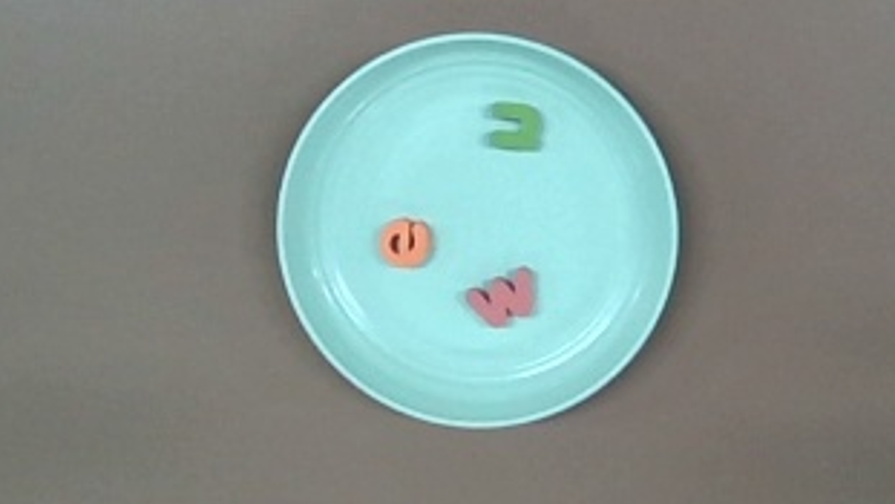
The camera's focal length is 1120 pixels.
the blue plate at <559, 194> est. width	20 cm.
